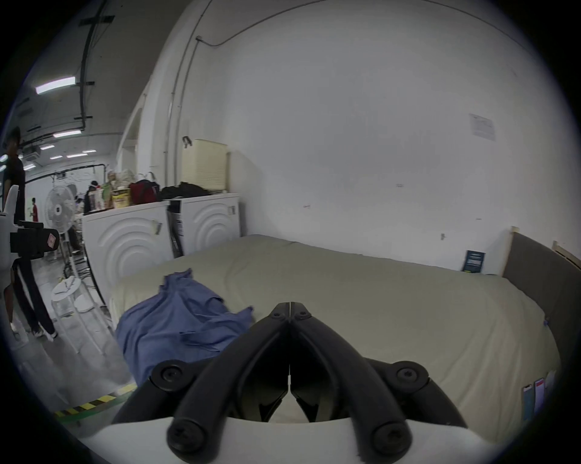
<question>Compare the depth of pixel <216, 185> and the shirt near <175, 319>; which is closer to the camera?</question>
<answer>shirt near <175, 319></answer>
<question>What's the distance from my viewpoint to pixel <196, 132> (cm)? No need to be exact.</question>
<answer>166</answer>
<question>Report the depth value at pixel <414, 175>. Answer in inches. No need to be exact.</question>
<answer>33</answer>
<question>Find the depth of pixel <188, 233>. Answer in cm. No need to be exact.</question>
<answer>104</answer>
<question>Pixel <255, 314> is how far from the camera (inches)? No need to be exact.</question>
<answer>20</answer>
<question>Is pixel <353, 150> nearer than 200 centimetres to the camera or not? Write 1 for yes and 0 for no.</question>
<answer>1</answer>
